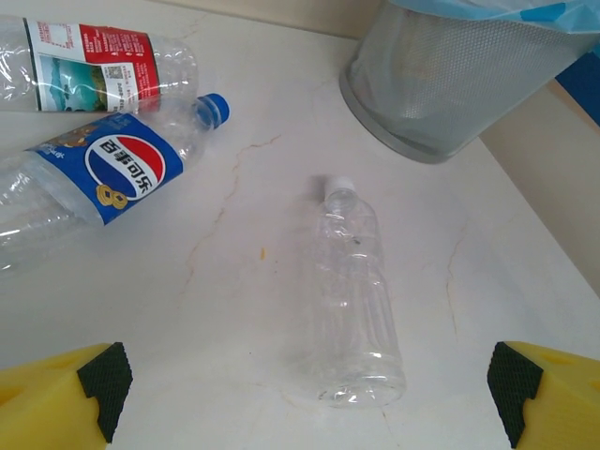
gripper has to go right for the blue-labelled bottle at (112, 169)? Write 1 for yes and 0 for no.
0
whats the distance to the bin at (441, 84) from the gripper fingers
[cm] Leave out the unit.
40.1
how far do I still have to push forward to be even with the blue-labelled bottle at (112, 169)
[cm] Leave out the unit.
17.1
